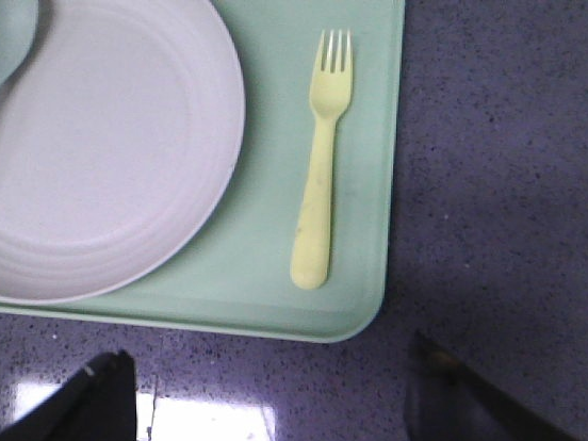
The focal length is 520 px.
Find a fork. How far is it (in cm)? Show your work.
Position in the image: (332, 68)
Edges: (304, 287), (338, 32)
Span in pixels = sqrt((338 - 304)^2 + (287 - 32)^2) = 257 px
Physical span: about 16.2 cm
Distance from the camera = focal length * physical span / span in pixels = 520 * 16.2 / 257 = 32.8 cm
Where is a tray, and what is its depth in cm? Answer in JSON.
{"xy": [229, 284], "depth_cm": 31.3}
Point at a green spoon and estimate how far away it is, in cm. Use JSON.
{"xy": [11, 23], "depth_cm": 34.0}
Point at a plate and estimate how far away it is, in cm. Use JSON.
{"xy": [113, 133], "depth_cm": 33.2}
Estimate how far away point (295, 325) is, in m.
0.305
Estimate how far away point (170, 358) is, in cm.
31.1
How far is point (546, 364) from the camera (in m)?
0.295
